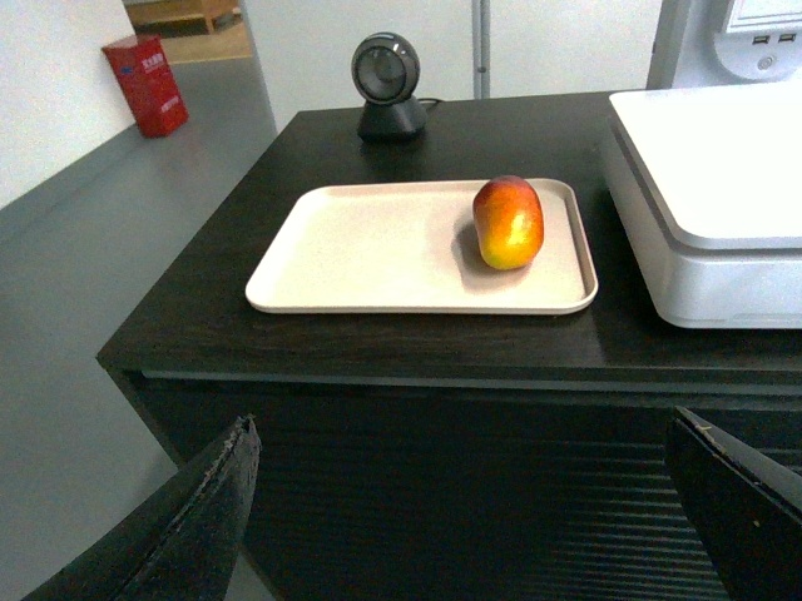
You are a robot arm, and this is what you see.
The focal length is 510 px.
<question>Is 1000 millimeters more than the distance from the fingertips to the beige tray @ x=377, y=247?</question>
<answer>Yes.</answer>
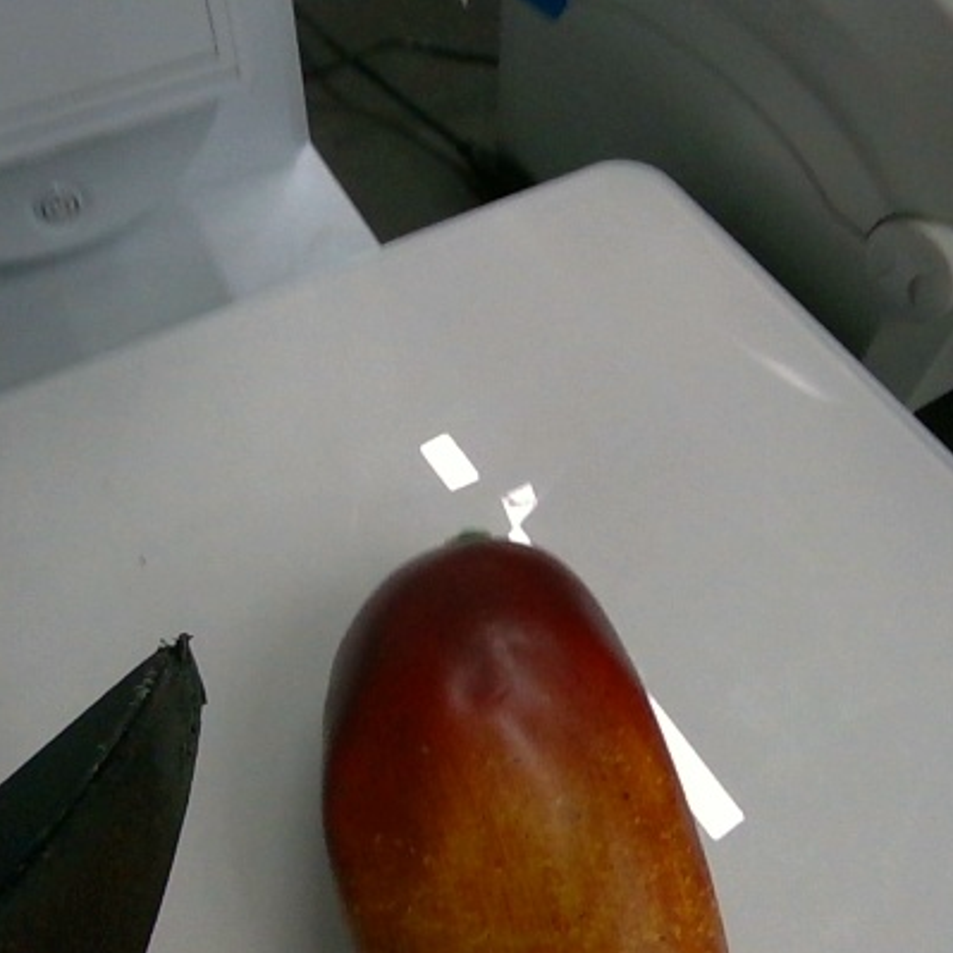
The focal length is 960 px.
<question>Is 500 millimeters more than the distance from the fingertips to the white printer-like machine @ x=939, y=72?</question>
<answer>Yes.</answer>
